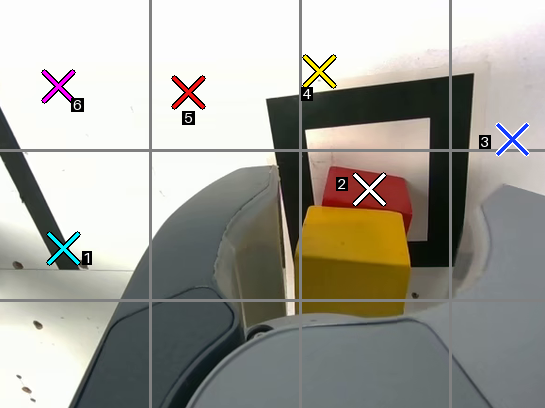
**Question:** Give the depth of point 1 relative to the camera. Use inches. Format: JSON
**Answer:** {"answer_in": 10.8}

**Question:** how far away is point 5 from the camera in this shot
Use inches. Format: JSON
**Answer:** {"answer_in": 7.8}

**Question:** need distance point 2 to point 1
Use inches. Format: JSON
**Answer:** {"answer_in": 9.0}

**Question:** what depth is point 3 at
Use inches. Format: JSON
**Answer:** {"answer_in": 6.7}

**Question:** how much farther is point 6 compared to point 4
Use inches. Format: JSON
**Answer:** {"answer_in": 1.4}

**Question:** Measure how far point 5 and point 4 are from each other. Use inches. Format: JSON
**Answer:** {"answer_in": 2.8}

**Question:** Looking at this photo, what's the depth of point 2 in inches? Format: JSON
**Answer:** {"answer_in": 7.0}

